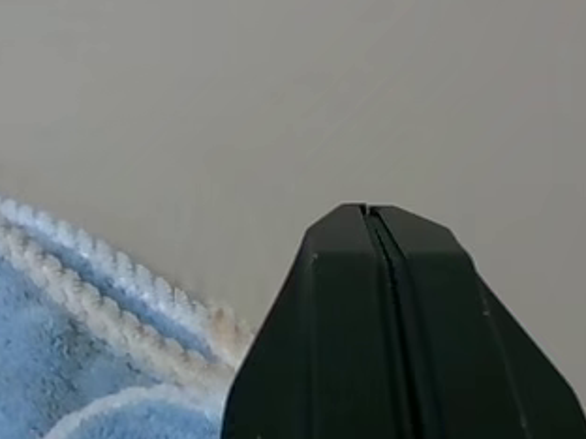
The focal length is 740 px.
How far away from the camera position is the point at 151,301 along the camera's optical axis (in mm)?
182

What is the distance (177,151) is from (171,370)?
0.09 meters

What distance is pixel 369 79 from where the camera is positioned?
0.843 feet

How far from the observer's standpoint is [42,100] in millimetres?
254

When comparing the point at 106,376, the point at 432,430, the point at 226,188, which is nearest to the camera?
the point at 432,430

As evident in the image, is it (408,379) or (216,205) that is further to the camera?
(216,205)

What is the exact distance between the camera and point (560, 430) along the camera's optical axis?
64 millimetres

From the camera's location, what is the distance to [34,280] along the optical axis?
7.16 inches

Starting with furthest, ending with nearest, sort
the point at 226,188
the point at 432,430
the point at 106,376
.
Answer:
the point at 226,188, the point at 106,376, the point at 432,430

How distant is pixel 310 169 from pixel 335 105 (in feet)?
0.11

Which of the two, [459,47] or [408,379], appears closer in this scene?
[408,379]

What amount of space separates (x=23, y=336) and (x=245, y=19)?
16.5cm

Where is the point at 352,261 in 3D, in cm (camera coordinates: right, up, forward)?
(0.6, -0.4, 7.5)

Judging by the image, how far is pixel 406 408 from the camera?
6.4 cm

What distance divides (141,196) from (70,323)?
54 millimetres

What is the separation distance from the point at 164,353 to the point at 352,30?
161 millimetres

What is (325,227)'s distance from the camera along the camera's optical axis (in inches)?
3.27

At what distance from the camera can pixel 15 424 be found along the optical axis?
6.10 inches

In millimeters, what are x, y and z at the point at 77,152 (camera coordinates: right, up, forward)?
(-68, 21, 233)

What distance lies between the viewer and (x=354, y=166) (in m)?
0.23

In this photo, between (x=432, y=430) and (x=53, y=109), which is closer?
(x=432, y=430)

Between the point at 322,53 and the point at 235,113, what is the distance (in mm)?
46

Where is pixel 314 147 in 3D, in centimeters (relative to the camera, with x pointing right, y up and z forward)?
(0.7, 2.3, 23.2)
